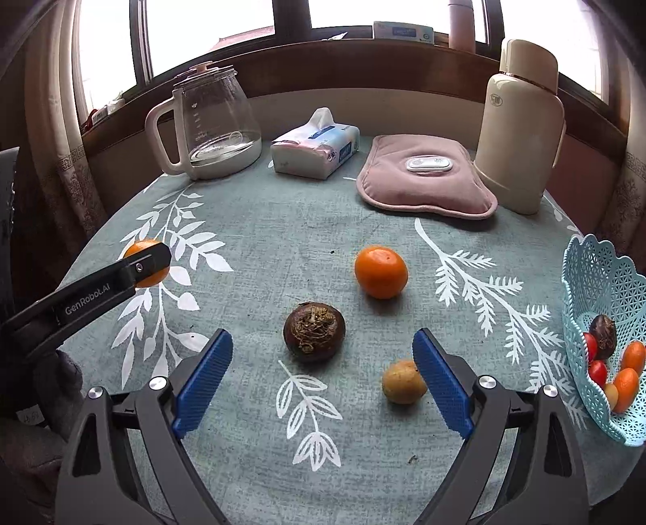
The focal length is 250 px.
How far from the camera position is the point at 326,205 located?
0.886ft

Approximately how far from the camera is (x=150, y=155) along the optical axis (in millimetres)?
568

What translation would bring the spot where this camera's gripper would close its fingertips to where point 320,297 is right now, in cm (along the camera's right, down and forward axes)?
(-0.1, -1.2, 6.4)

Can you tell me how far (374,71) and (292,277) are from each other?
0.458 meters

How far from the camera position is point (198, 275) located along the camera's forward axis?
219mm

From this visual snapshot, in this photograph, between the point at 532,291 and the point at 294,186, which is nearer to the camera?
the point at 532,291

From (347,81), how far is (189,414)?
0.561 metres

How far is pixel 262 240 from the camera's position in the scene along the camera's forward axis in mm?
245

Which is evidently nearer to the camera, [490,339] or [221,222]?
[490,339]

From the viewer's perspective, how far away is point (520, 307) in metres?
0.161

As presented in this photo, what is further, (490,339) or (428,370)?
(490,339)

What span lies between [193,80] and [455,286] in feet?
1.451

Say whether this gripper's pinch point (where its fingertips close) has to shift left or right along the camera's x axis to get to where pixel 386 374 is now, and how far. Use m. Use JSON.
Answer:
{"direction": "right", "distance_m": 0.037}

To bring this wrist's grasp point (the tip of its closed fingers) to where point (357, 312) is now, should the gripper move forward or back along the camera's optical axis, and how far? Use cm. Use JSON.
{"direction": "forward", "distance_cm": 5.2}

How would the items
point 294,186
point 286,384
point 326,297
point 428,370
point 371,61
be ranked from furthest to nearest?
point 371,61, point 294,186, point 326,297, point 286,384, point 428,370

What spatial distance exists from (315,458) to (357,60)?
591 millimetres

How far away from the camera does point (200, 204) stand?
0.309m

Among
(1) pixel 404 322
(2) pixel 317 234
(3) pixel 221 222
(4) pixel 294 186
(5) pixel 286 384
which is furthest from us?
(4) pixel 294 186

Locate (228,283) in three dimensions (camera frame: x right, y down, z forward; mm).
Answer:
(-82, 16, 211)

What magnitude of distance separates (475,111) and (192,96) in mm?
555

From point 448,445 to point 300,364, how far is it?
111 mm

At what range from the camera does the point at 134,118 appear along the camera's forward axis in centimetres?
49.4

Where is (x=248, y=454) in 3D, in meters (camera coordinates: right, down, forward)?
(-0.043, 0.113, 0.112)

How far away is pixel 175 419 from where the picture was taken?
2.25 inches

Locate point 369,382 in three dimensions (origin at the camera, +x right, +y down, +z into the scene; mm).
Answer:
(31, 75, 143)

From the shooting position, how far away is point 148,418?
0.050 m

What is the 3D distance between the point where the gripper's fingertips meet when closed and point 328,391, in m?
0.044
